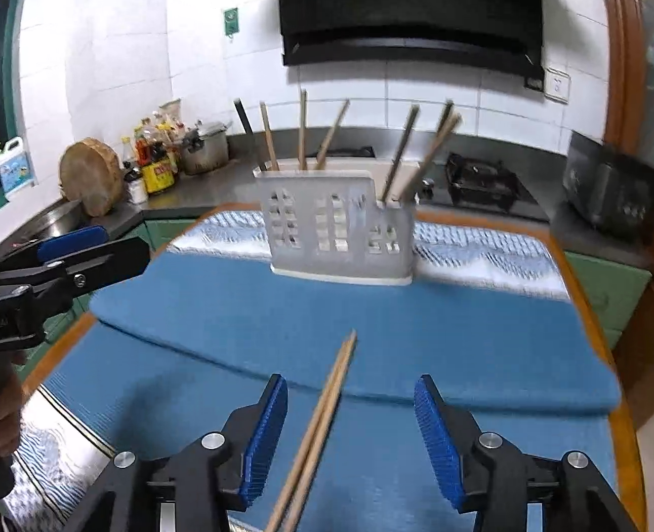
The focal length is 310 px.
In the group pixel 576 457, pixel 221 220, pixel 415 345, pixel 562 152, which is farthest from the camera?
pixel 562 152

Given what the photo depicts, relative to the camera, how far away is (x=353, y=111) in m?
1.06

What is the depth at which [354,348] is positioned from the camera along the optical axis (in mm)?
301

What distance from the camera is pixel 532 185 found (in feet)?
2.78

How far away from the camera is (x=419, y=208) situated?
67.5 cm

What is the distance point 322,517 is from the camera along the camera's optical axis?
16.9 cm

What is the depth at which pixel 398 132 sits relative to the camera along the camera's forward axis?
1.03 meters

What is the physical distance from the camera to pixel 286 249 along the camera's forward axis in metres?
0.41

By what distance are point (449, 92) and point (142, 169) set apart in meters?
1.10

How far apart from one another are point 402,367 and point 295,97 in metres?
1.13

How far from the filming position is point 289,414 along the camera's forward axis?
9.83 inches

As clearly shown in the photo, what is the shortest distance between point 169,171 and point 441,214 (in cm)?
94.1

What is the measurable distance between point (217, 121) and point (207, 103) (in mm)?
104

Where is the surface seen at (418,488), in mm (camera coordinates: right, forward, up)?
(67, 180, -163)

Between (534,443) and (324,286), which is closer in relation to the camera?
(534,443)

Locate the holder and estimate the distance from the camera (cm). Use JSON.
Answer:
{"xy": [342, 228], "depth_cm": 36.4}

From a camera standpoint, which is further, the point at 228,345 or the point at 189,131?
the point at 189,131

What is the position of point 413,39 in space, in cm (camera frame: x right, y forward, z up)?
(26.6, 81.4, 77.0)

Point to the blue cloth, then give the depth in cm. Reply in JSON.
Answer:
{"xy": [451, 339], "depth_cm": 29.6}
